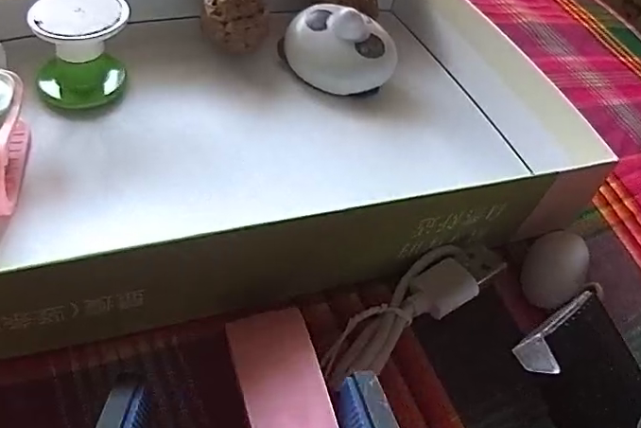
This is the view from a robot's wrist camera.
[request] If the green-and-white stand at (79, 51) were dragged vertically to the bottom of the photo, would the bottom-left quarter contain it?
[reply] Yes.
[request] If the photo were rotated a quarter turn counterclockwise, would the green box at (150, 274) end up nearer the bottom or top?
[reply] Bottom.
